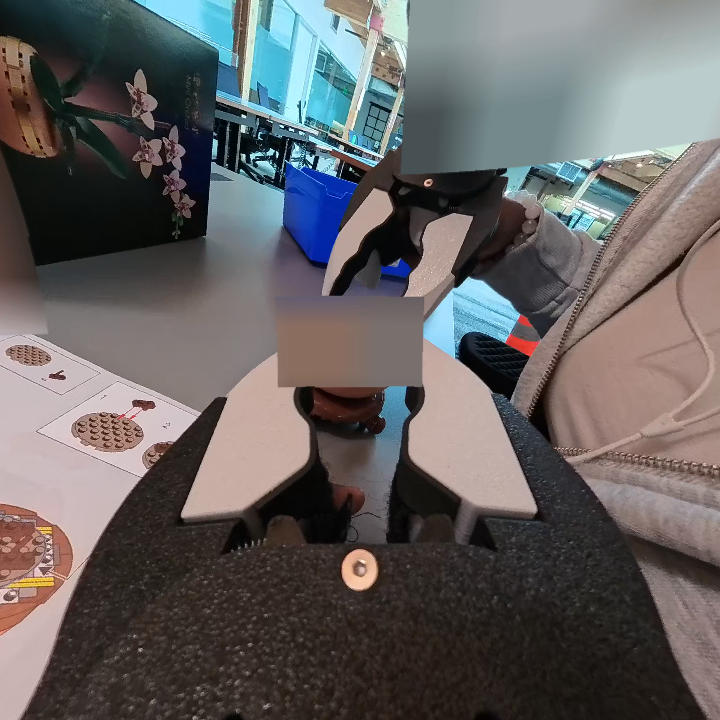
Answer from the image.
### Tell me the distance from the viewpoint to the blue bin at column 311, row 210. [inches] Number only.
16.8

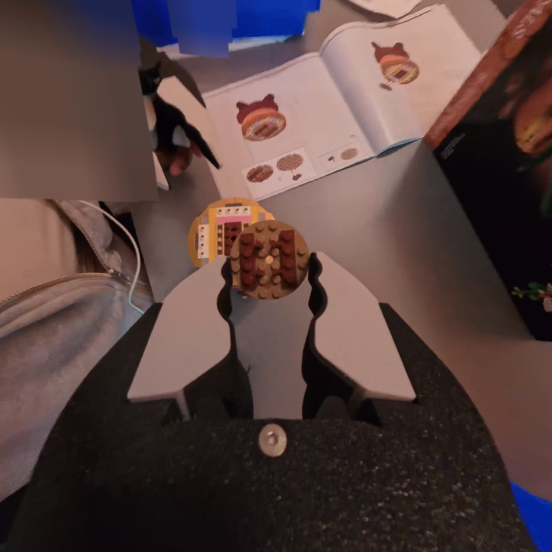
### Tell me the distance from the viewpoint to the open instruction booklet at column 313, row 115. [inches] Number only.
12.2

